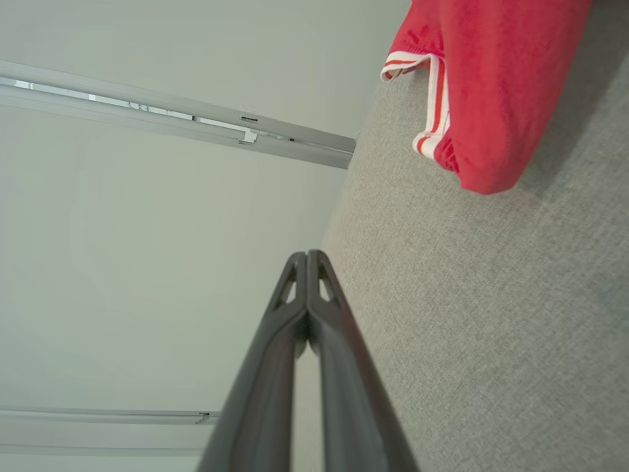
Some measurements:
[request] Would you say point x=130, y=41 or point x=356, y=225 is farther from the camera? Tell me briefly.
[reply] Of the pair point x=130, y=41 and point x=356, y=225, the one farther out is point x=130, y=41.
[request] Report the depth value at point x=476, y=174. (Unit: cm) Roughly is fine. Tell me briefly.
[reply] Seen from the camera, point x=476, y=174 lies at a depth of 14 centimeters.
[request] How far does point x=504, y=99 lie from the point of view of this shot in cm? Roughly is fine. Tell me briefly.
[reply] The range from the camera to point x=504, y=99 is 13 centimeters.
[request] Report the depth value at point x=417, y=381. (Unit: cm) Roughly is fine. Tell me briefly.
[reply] From the lens, point x=417, y=381 is about 21 centimeters away.
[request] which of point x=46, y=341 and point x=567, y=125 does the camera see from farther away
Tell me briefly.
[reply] Seen from the camera, of point x=46, y=341 and point x=567, y=125 the further one is point x=46, y=341.
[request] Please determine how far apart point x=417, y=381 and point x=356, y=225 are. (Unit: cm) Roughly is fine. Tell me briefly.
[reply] The distance separating point x=417, y=381 and point x=356, y=225 is roughly 16 centimeters.
